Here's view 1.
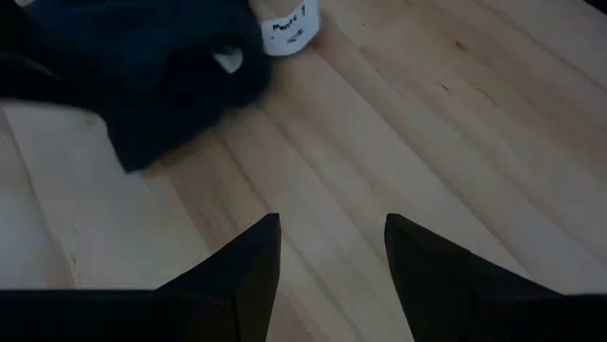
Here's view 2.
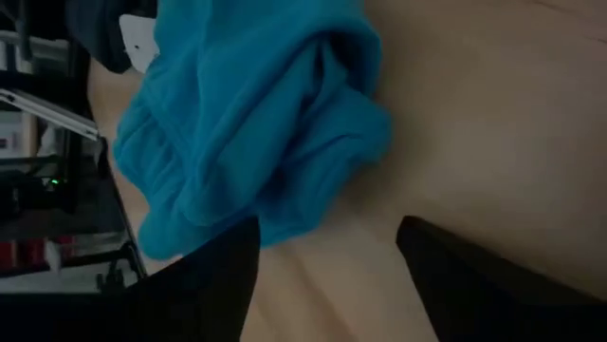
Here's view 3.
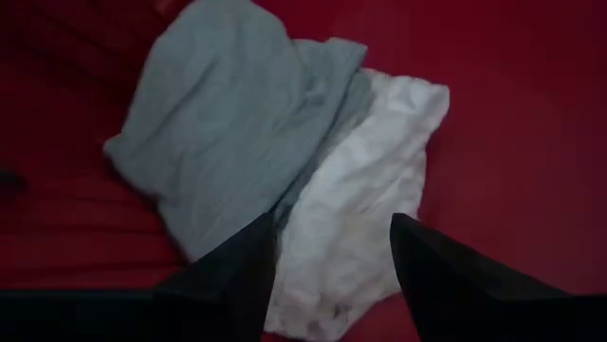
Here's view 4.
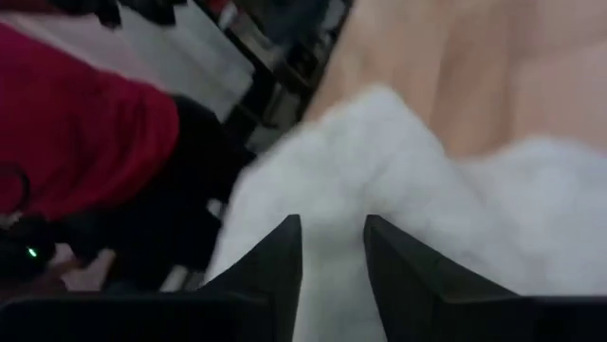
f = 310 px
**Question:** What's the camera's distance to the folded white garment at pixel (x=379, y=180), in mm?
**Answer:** Roughly 114 mm.

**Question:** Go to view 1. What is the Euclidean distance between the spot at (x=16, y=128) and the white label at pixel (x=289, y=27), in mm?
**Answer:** My estimate is 283 mm.

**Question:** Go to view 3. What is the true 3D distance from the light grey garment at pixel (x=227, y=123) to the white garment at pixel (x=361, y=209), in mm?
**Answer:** roughly 126 mm

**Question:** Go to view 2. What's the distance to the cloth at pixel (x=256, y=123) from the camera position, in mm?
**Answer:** Looks like 98 mm.

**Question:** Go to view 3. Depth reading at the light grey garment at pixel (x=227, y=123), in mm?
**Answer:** 248 mm, roughly.

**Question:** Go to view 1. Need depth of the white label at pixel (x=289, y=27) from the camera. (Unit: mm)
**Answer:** 225 mm.

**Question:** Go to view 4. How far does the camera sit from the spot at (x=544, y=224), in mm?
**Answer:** Its depth is about 121 mm.

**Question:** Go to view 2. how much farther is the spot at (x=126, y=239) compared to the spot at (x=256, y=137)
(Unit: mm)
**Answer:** Depth difference is 275 mm.

